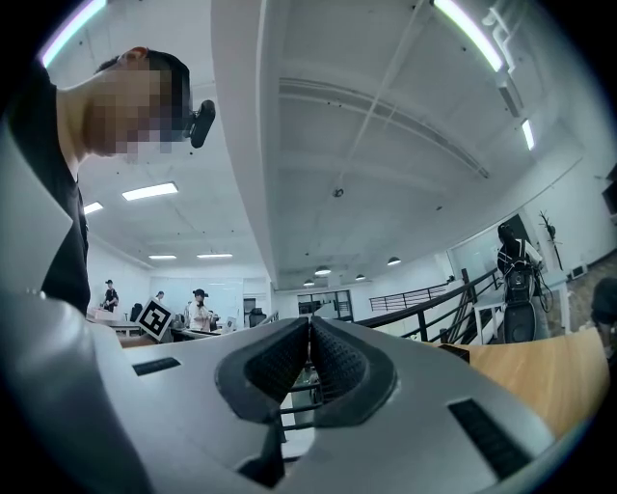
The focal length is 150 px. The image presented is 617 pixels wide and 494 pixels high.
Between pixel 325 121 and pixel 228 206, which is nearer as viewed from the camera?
pixel 325 121

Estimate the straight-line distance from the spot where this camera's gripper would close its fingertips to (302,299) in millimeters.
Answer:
8209

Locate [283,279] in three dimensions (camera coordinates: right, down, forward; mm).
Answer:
(-1343, 1750, 7450)

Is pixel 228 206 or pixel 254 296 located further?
pixel 254 296

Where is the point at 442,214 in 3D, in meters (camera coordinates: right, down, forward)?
(4.760, -1.124, 4.111)

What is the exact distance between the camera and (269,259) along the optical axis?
2884 millimetres

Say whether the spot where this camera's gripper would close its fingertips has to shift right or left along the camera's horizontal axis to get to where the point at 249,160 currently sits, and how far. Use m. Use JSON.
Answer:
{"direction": "left", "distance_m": 0.438}

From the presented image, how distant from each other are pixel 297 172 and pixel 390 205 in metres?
2.886

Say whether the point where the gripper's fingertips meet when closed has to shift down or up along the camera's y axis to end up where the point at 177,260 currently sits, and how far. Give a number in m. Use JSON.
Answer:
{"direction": "down", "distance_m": 0.553}

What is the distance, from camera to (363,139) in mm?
2079

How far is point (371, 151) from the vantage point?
7.576 ft

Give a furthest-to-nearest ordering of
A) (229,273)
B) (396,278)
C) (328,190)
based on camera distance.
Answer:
(396,278), (229,273), (328,190)

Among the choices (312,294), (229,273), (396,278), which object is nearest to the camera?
(229,273)

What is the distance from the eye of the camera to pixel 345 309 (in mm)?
7842

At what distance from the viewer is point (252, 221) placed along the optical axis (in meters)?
1.641

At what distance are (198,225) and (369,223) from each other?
558.2 cm

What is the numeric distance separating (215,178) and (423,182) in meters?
4.958

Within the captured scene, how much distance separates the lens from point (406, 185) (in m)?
3.119

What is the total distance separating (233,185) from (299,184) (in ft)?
4.831

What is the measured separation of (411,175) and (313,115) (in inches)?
101.53

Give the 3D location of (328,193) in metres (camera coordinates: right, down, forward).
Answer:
(0.436, -1.226, 3.272)

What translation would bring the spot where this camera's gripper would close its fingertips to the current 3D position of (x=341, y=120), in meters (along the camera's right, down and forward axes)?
(0.495, -1.962, 1.671)

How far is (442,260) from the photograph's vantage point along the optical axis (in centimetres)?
469.1

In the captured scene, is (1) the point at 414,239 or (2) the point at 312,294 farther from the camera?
(2) the point at 312,294

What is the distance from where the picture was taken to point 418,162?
2464 millimetres

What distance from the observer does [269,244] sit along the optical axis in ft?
7.433

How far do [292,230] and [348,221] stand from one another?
178.6 centimetres
